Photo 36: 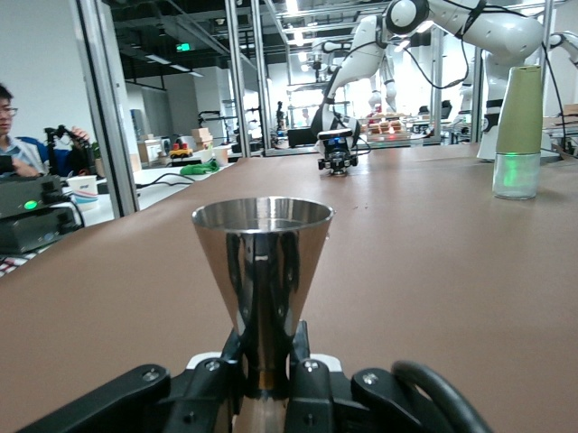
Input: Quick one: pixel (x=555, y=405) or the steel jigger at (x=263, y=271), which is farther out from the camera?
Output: pixel (x=555, y=405)
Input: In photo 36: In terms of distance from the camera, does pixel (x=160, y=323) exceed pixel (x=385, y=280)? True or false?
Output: false
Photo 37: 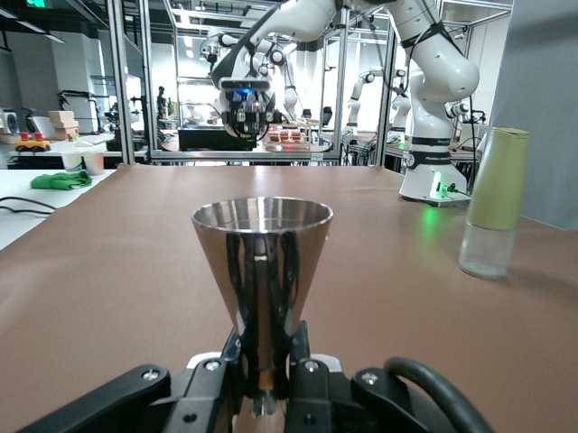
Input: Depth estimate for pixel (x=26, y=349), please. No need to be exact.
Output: 36cm
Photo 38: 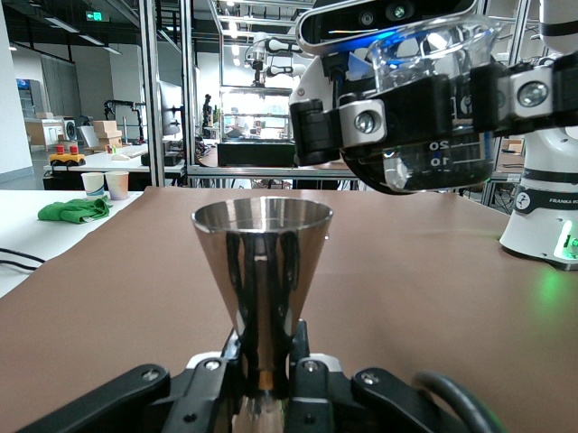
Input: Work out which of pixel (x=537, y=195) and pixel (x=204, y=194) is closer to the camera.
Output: pixel (x=537, y=195)
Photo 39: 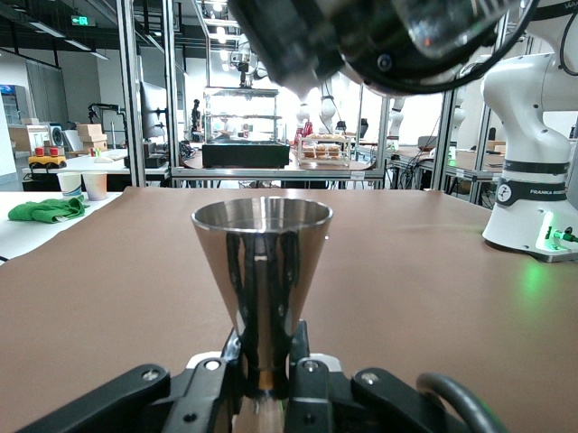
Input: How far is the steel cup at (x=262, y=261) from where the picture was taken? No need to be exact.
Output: 11cm
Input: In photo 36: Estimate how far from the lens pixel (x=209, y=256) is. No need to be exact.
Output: 11cm
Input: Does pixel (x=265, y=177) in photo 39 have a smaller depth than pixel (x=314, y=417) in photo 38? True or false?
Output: false
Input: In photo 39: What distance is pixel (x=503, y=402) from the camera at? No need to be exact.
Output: 33cm
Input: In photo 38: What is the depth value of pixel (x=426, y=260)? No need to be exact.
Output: 72cm
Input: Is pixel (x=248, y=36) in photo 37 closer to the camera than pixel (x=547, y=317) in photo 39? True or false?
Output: false
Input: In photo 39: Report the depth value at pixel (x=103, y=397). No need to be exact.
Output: 10cm
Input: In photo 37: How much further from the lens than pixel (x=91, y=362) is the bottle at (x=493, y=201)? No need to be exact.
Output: 19cm
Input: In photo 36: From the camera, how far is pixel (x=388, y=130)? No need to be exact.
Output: 263cm
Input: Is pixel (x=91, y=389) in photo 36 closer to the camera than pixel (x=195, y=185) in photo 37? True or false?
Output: true
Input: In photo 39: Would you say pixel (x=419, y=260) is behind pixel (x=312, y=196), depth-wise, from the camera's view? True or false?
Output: false
